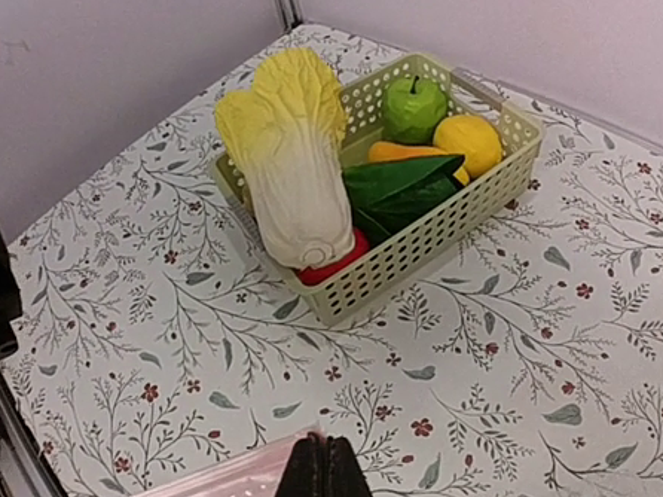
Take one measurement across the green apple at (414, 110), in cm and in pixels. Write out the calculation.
Real size ≈ 7.3 cm
Endpoints: (382, 110), (446, 110)
Apparent size = 446 − 382 = 64 px
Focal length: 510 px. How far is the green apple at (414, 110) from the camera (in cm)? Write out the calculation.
Distance = focal length × real size ÷ apparent size = 510 × 7.3 ÷ 64 = 58.2 cm
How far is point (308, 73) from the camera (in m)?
0.46
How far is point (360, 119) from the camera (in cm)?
60.1
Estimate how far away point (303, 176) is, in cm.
39.6
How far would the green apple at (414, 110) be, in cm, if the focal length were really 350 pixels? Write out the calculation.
Distance = focal length × real size ÷ apparent size = 350 × 7.3 ÷ 64 = 39.9 cm
